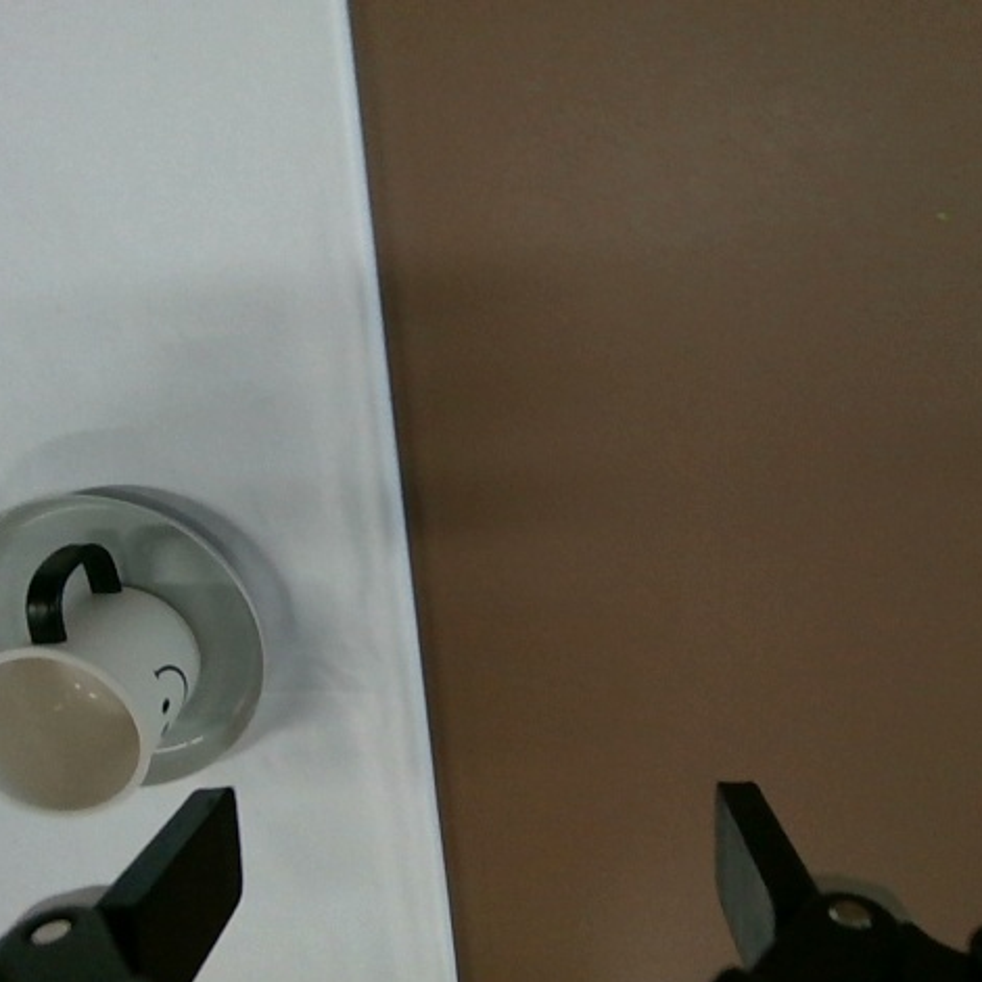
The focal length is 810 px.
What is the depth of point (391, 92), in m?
0.380
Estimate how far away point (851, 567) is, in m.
0.453
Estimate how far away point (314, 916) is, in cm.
53.3
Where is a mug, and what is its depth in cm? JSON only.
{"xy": [59, 719], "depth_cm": 43.9}
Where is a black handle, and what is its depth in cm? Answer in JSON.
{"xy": [82, 554], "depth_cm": 41.4}
